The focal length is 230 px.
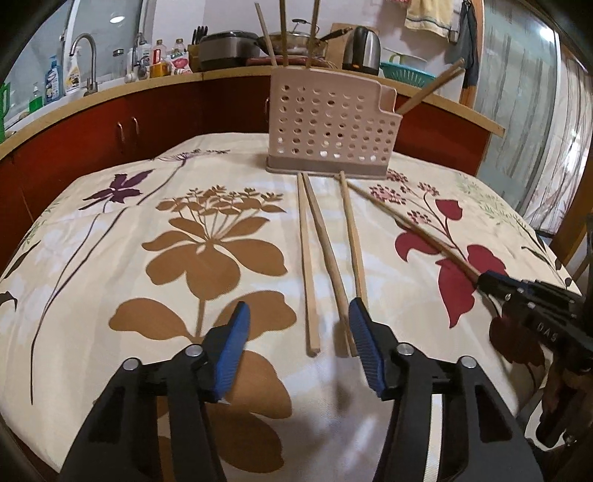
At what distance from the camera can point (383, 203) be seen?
25.7 cm

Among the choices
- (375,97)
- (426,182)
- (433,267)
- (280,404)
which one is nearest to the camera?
(280,404)

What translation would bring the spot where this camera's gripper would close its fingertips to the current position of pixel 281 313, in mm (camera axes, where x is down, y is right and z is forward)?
(6, -10, 10)

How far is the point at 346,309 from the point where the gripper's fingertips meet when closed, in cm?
3.5

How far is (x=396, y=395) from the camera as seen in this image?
5.7 centimetres

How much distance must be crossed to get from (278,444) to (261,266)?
123 millimetres

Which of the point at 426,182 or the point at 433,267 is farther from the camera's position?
the point at 426,182

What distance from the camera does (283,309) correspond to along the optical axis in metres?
0.143

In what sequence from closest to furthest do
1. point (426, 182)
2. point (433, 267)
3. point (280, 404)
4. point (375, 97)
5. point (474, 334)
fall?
point (280, 404) → point (474, 334) → point (433, 267) → point (375, 97) → point (426, 182)

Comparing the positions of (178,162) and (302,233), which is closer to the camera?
(302,233)

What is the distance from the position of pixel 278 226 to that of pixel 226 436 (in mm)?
173

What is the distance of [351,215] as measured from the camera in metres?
0.227

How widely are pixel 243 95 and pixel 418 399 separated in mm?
932

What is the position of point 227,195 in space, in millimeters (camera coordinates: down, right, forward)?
(-60, -80, 243)

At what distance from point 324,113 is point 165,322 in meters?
0.274

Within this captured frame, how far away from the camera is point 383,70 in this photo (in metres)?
0.712

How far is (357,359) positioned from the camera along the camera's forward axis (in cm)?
12.0

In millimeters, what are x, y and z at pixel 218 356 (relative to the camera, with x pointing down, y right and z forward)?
(41, -30, 76)

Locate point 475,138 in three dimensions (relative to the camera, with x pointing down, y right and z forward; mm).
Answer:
(-354, 563, 491)

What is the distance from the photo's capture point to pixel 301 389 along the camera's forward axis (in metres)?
0.105

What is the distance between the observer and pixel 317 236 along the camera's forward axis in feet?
0.668

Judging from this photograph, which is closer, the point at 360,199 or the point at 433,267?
the point at 433,267

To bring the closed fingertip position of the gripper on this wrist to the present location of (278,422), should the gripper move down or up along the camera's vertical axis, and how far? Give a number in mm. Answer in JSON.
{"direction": "down", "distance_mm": 52}

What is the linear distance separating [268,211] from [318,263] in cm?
8.4

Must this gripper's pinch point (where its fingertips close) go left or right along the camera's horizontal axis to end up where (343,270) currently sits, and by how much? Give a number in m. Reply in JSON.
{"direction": "right", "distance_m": 0.035}

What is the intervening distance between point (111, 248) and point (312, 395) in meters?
0.212

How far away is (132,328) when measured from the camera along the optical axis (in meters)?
0.114
